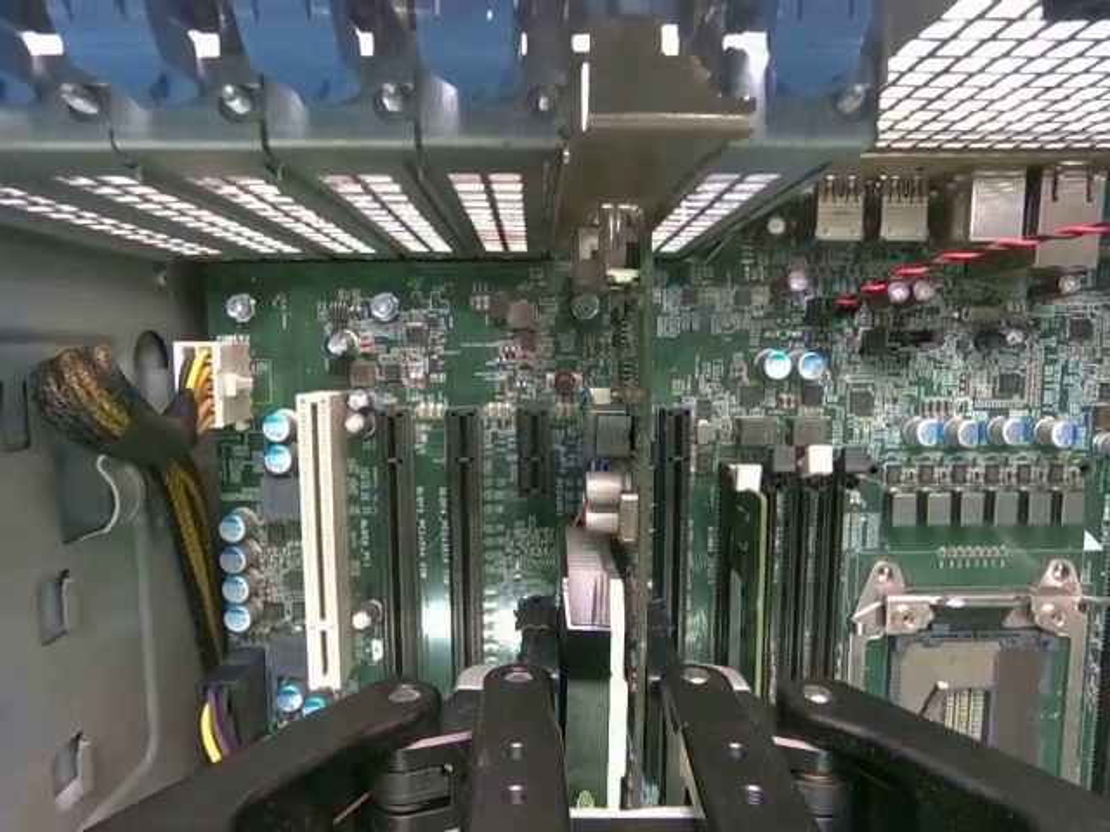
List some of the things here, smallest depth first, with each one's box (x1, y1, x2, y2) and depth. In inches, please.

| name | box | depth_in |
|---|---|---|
| blue plastic clip | [47, 0, 199, 109] | 3.0 |
| blue plastic clip | [415, 0, 524, 101] | 3.0 |
| blue plastic clip | [232, 0, 364, 104] | 3.0 |
| blue plastic clip | [768, 0, 872, 97] | 3.1 |
| white PCI slot | [295, 392, 354, 690] | 7.4 |
| silver cylindrical capacitor | [260, 409, 297, 444] | 7.6 |
| silver cylindrical capacitor | [217, 506, 260, 544] | 7.7 |
| black PCIe slot | [652, 407, 692, 650] | 7.7 |
| silver cylindrical capacitor | [219, 539, 260, 575] | 7.7 |
| silver cylindrical capacitor | [902, 418, 942, 449] | 7.8 |
| silver cylindrical capacitor | [987, 416, 1027, 447] | 7.8 |
| silver cylindrical capacitor | [944, 416, 980, 449] | 7.8 |
| black PCIe slot | [446, 407, 484, 674] | 7.8 |
| silver cylindrical capacitor | [222, 567, 262, 605] | 7.8 |
| silver cylindrical capacitor | [224, 598, 264, 634] | 7.8 |
| silver cylindrical capacitor | [1034, 418, 1077, 449] | 7.8 |
| green computer motherboard | [205, 241, 1110, 783] | 8.1 |
| black PCIe slot | [378, 409, 421, 674] | 8.1 |

